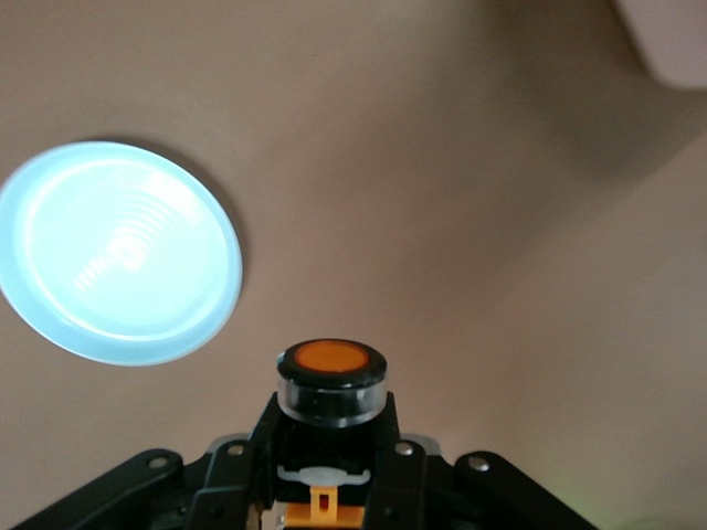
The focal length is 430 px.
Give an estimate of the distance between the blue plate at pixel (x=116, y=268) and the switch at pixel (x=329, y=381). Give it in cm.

29.3

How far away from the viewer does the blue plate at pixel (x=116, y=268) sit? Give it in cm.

34.9

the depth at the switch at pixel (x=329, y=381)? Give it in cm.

12.8

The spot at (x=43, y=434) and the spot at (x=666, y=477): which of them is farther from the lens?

spot at (x=666, y=477)

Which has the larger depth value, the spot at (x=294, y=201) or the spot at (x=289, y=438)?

spot at (x=294, y=201)

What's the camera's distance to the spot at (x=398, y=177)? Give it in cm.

36.3

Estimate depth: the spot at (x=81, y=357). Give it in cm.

37.7

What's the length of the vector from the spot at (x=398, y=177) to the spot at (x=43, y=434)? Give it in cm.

40.3

